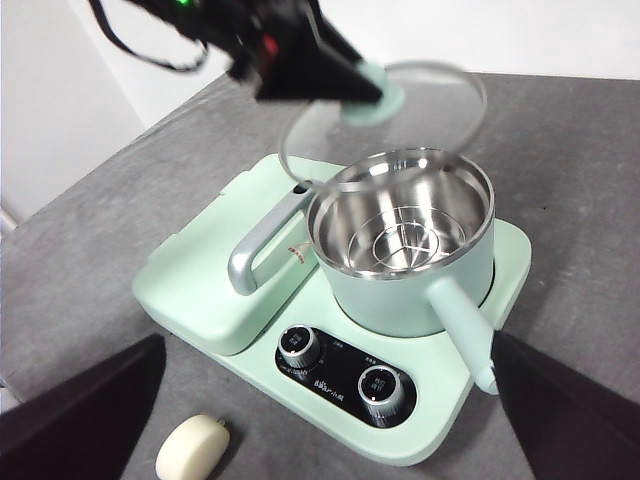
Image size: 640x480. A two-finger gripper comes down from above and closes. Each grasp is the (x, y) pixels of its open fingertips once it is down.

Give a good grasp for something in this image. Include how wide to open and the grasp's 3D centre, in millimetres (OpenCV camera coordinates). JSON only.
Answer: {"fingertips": [[354, 388], [413, 399]], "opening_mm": 47, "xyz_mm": [43, 120, 350]}

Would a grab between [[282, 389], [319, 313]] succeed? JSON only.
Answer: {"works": false, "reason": "blocked"}

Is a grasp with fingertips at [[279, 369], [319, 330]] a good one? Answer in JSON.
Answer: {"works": true}

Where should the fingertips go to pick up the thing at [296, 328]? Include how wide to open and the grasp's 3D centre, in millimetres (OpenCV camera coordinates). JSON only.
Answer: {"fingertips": [[269, 333], [337, 365]], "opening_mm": 77, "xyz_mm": [-23, 98, 398]}

